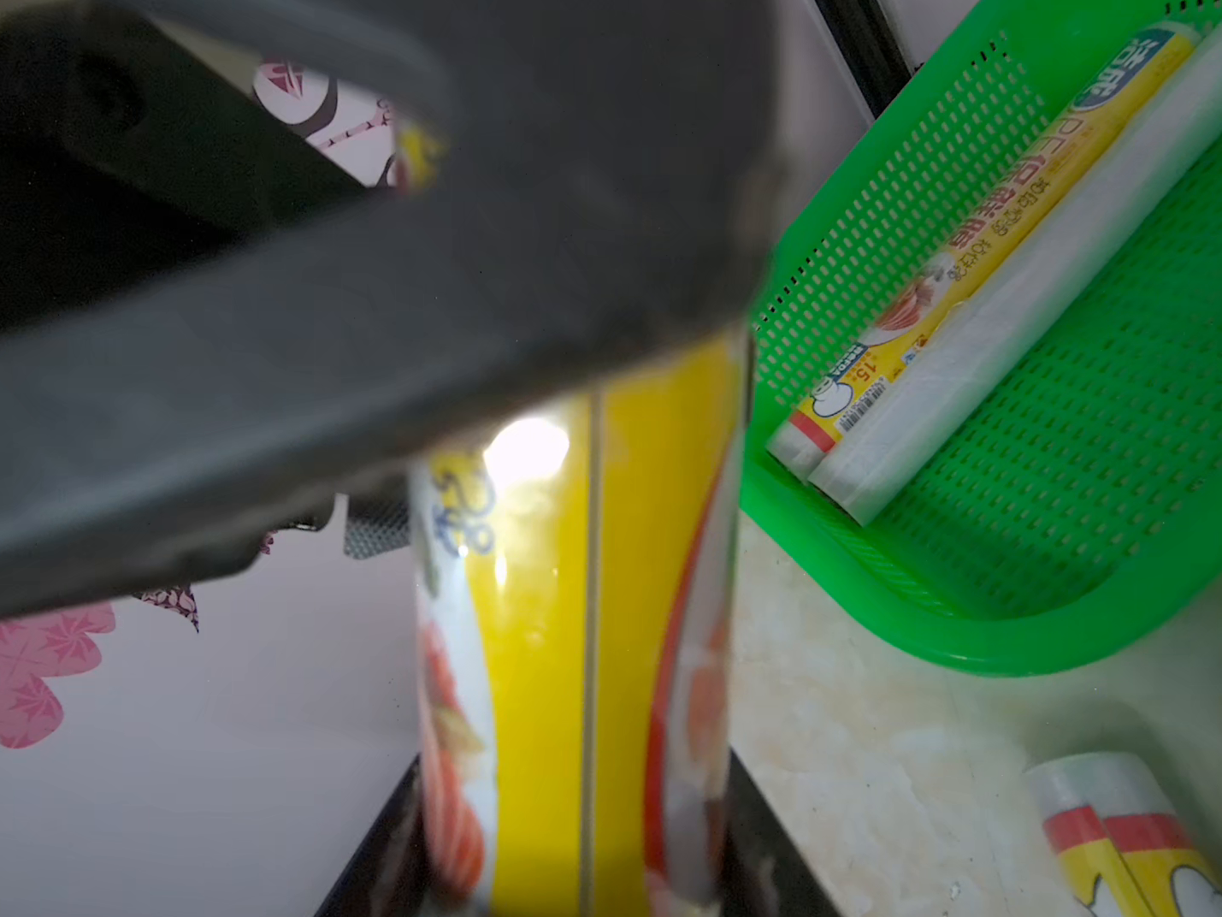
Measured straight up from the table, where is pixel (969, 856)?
0.0in

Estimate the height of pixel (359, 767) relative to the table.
1.7in

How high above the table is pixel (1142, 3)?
1.6in

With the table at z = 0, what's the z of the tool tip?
9.8in

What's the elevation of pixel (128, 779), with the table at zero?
8.2in

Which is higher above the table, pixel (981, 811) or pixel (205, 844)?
pixel (205, 844)

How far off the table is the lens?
12.7in

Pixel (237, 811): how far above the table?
4.7in

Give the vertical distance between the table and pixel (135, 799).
7.7in

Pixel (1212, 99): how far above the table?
1.2in

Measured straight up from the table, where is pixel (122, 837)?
7.4in

